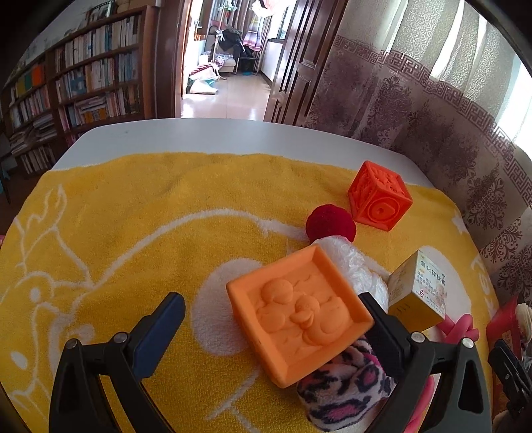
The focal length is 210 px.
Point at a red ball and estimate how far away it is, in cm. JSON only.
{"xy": [331, 223], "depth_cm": 15.5}
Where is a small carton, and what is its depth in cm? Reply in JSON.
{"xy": [419, 293], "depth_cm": 11.3}
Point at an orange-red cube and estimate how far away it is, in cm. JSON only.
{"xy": [379, 197], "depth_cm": 18.5}
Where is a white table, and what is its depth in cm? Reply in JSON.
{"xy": [199, 133], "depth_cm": 27.0}
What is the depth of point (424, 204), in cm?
27.5
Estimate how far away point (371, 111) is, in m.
0.385
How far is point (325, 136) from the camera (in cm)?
35.6
